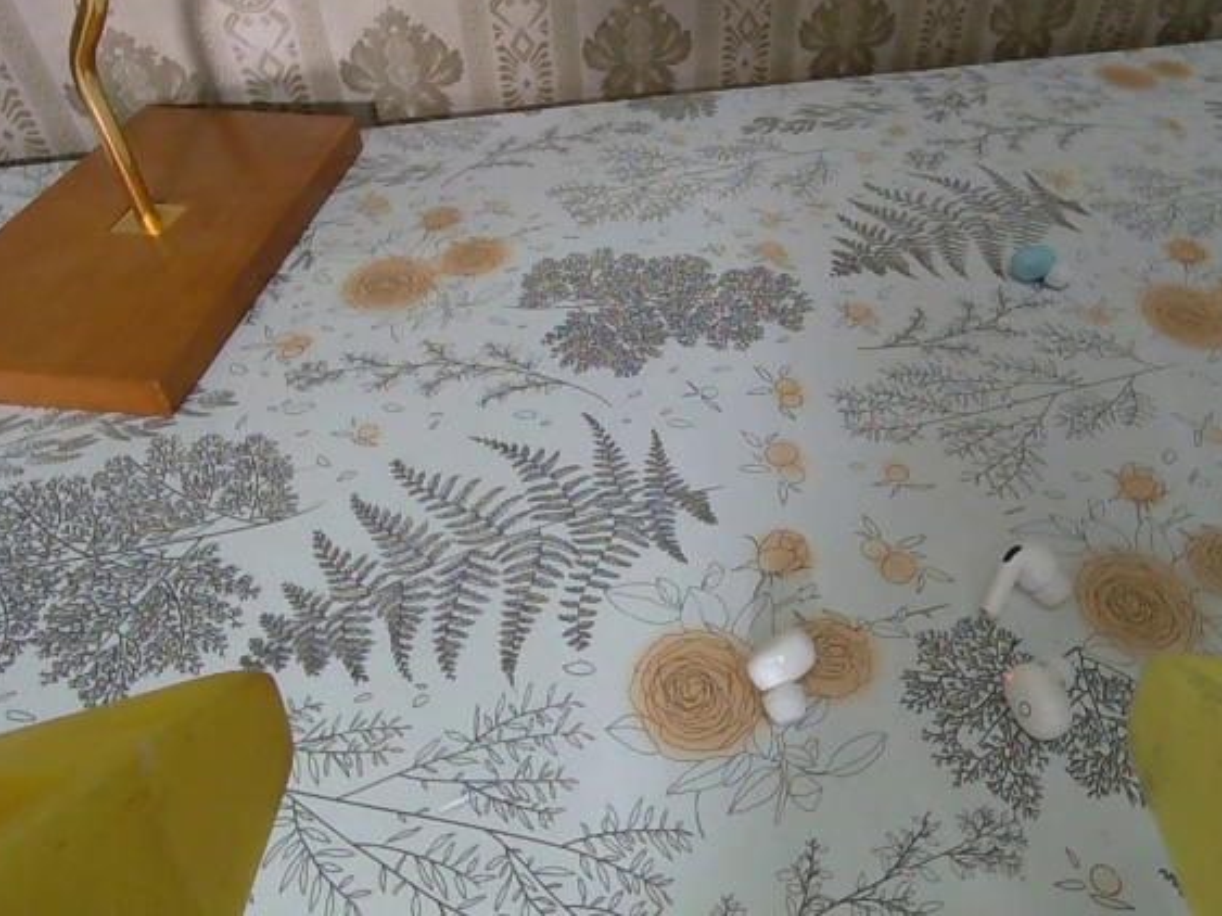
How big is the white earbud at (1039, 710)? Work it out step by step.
Physical size ~ 2.1 cm
Opposite edges: (1033, 663), (1043, 739)
Size in the image = sqrt((1043 - 1033)**2 + (739 - 663)**2) = 77 px
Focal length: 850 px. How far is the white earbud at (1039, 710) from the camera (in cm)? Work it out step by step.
Depth = focal length * physical size / size in the image = 850 * 2.1 / 77 = 23.2 cm
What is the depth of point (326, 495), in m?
0.298
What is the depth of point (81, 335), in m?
0.331
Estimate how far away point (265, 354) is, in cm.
35.0
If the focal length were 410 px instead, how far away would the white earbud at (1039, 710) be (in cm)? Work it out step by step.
Depth = focal length * physical size / size in the image = 410 * 2.1 / 77 = 11.2 cm
